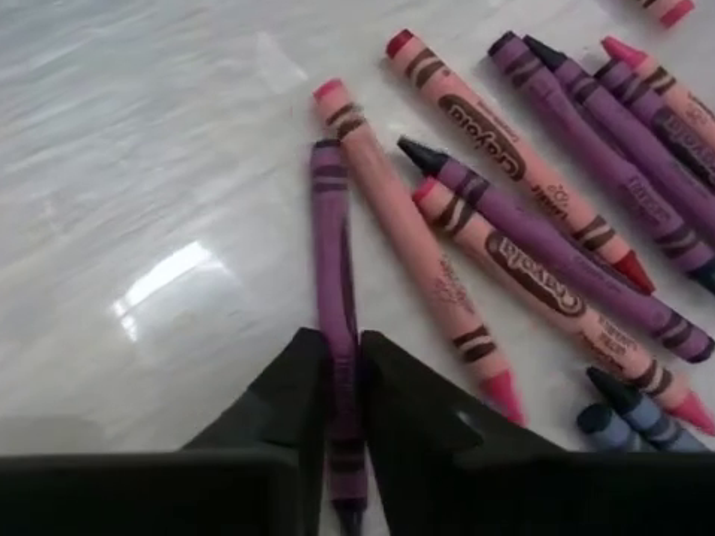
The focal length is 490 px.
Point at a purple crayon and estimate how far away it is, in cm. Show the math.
Location: (582, 273)
Edge pixels: (399, 142), (707, 358)
Size in pixels = √((707 − 399)² + (358 − 142)²) = 376 px
Physical size ≈ 9.0 cm
Distance from the camera = focal length × physical size / size in pixels = 490 × 9.0 / 376 = 11.7 cm
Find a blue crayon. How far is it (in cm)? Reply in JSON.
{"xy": [659, 429], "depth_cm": 10.7}
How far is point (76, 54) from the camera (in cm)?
10.7
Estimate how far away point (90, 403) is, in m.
0.094
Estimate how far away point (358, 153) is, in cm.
10.9
